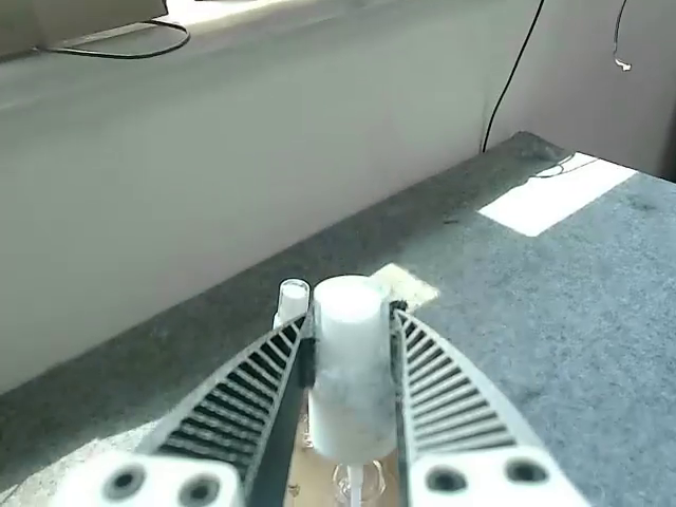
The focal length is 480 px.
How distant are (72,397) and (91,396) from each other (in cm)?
1.8

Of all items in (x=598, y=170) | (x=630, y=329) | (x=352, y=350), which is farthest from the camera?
(x=598, y=170)

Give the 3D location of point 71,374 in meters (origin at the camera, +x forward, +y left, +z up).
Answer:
(0.445, 0.248, -0.113)

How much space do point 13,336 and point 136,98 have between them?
234 mm

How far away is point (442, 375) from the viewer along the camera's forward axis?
104 mm

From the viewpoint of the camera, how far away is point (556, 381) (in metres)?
0.378

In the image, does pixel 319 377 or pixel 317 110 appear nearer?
pixel 319 377

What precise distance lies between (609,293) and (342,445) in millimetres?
403

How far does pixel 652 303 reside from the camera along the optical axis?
430 millimetres

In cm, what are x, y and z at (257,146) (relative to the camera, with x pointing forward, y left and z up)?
(48.1, 8.1, 10.7)

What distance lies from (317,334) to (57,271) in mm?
376

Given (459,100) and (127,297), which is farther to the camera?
(459,100)

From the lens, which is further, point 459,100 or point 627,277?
point 459,100

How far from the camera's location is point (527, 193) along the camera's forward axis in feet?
1.968

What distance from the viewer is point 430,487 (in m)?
0.075

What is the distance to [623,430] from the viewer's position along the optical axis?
0.339 m

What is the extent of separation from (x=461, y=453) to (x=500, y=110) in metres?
0.693

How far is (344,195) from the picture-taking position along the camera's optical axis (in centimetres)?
58.4

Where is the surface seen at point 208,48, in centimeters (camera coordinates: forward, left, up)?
(38.7, 10.4, 16.5)

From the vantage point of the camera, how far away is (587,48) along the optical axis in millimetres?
759

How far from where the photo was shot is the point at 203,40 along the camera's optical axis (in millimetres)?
379

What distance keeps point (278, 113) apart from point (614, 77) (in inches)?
26.98

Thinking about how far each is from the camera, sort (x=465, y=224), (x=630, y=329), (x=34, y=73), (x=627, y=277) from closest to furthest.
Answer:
(x=34, y=73), (x=630, y=329), (x=627, y=277), (x=465, y=224)
